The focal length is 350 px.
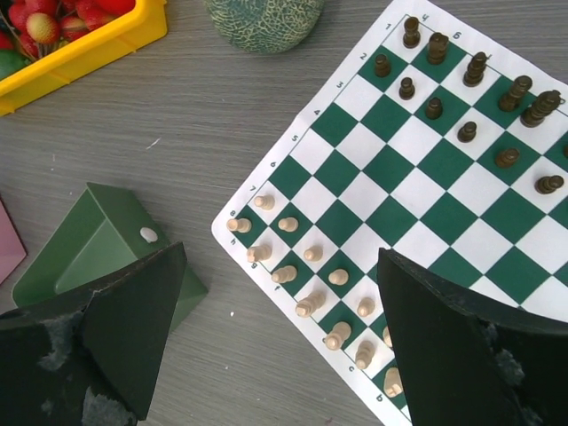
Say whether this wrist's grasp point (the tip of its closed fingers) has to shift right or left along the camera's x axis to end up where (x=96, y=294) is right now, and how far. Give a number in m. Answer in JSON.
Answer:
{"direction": "left", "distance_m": 0.046}

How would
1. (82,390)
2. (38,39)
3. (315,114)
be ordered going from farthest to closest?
(38,39) → (315,114) → (82,390)

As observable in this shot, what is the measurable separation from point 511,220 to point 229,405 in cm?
35.0

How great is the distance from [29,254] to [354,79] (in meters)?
0.527

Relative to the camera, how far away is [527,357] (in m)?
0.057

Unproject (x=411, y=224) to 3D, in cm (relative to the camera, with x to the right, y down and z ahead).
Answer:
(12.1, 1.1, 33.4)

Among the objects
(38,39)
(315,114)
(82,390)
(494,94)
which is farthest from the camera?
(38,39)

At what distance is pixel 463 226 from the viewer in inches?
12.51

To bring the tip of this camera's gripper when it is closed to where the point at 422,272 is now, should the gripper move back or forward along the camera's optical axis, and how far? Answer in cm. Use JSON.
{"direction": "back", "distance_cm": 3.9}

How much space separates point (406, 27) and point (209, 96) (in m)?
0.232

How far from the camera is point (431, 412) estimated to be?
94 mm

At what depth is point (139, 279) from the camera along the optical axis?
0.106 metres

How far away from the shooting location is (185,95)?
0.437 metres

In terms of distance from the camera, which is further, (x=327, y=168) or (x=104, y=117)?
(x=104, y=117)

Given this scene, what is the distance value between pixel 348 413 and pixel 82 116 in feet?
1.695

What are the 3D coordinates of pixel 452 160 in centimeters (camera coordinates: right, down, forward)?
(15.6, -4.9, 32.4)

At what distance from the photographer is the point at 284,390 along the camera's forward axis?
14.61 inches

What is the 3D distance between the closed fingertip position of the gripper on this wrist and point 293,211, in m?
0.229

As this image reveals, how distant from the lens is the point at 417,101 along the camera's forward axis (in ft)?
1.104

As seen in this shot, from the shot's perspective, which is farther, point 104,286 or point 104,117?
point 104,117

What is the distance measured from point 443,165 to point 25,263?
1.943 feet

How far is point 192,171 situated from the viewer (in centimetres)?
42.7

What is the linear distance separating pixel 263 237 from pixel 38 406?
322mm

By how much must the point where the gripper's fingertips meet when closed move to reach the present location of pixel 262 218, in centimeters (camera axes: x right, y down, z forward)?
(-2.3, -1.1, 24.0)

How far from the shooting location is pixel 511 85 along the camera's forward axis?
0.925 ft

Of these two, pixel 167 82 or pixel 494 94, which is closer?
pixel 494 94

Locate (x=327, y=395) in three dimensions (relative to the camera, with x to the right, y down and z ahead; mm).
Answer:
(43, 188, 355)
